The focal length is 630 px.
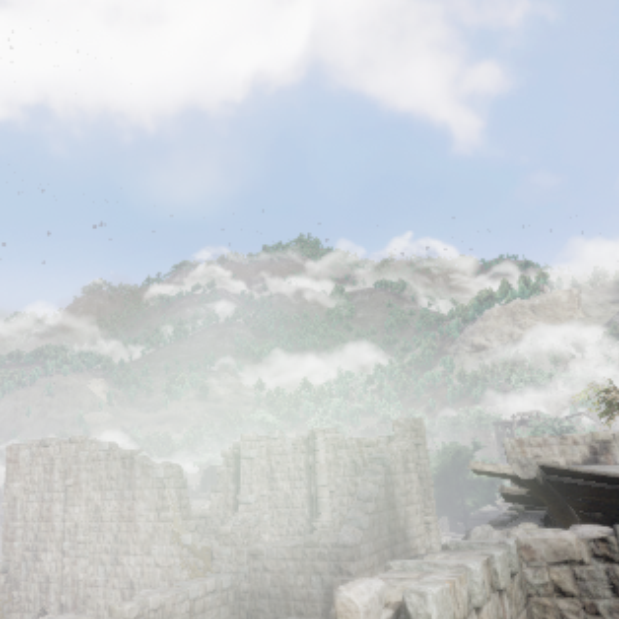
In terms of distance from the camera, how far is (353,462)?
119ft

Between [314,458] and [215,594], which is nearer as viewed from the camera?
[215,594]

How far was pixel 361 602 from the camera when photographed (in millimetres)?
5269

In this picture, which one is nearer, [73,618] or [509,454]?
[73,618]

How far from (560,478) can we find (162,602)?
16007 mm

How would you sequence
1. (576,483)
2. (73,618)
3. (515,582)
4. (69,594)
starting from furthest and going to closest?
(69,594) > (73,618) > (576,483) > (515,582)

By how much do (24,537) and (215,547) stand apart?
12600 mm

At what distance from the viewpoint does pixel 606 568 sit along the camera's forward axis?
9.81 meters

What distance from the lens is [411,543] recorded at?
31.7 meters

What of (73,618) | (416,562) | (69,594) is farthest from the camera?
(69,594)

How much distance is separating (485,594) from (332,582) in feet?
68.0

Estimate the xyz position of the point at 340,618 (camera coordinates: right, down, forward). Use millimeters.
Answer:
(157, 2360, 5266)

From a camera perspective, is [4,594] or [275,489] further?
[275,489]

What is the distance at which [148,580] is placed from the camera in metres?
29.5

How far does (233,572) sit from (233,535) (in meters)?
1.42

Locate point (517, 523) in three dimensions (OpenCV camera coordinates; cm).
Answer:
(350, 376, 1256)

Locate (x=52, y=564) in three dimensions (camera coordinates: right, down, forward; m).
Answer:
(-13.46, 13.14, 32.20)

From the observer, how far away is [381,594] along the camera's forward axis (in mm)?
5650

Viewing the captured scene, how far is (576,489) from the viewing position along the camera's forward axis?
12.1m

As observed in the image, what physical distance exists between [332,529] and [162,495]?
33.0 feet

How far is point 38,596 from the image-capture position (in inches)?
1270

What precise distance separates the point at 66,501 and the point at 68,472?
1.57m

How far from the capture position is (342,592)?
5.31m
